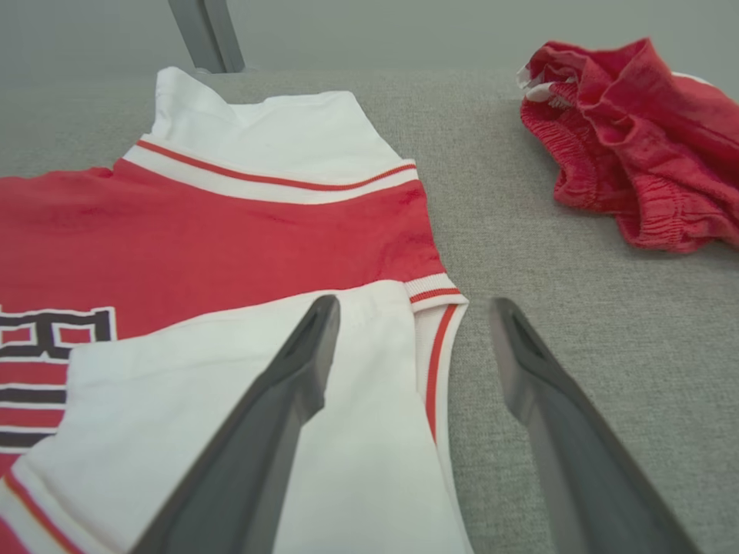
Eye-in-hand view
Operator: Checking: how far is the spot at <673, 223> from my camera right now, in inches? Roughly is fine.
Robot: The depth is 6 in.
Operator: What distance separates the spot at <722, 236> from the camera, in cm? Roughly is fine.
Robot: About 16 cm.
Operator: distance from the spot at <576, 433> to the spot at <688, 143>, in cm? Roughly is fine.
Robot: Approximately 16 cm.
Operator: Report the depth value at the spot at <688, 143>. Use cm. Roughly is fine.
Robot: Approximately 15 cm.
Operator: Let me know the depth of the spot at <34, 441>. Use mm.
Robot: The spot at <34, 441> sits about 141 mm away.
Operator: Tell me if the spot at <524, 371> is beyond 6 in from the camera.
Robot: No.
